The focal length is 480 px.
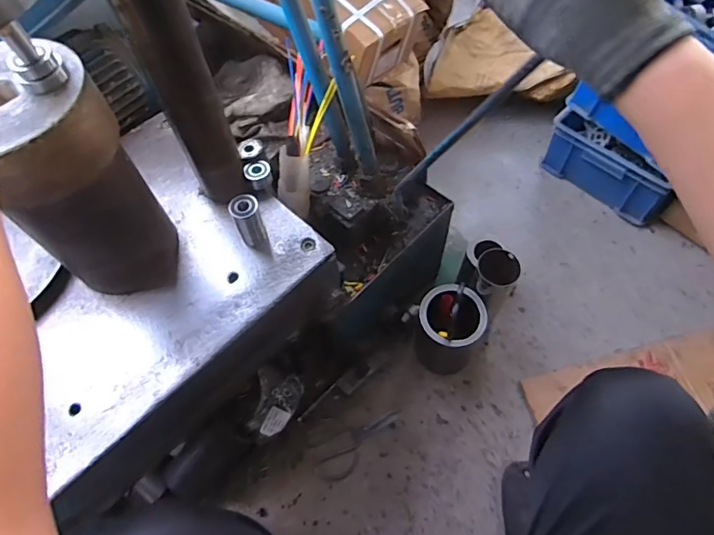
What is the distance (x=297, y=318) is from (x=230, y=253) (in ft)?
0.42

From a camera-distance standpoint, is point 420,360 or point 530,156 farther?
point 530,156

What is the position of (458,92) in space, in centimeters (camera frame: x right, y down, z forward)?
(26.6, -46.0, 126.5)

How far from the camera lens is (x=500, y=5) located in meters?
0.34

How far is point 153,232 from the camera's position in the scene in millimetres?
561

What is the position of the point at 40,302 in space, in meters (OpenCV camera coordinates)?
(-0.389, 0.044, 0.594)

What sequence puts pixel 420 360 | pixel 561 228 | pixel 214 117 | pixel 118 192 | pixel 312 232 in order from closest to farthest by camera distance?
pixel 118 192 → pixel 214 117 → pixel 312 232 → pixel 420 360 → pixel 561 228

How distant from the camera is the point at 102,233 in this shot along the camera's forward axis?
50.9cm

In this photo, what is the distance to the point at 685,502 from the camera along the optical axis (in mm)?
449

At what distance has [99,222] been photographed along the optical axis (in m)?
0.50

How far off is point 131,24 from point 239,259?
0.946 ft

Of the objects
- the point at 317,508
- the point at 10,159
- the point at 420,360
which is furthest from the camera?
the point at 420,360

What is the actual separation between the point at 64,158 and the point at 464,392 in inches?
31.86

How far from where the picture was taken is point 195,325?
0.58m

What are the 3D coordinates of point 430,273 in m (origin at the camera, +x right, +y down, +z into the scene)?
(0.158, 0.013, 1.035)

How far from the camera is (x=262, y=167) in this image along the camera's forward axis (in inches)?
25.84

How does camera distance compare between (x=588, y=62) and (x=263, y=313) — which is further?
(x=263, y=313)

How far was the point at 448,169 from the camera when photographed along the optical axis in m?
1.25

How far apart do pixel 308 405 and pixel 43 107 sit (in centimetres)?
67.5

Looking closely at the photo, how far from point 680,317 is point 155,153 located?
42.30 inches

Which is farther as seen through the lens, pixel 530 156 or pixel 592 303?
pixel 530 156

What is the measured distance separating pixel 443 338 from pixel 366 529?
0.37 meters

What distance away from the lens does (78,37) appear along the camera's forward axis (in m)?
0.83
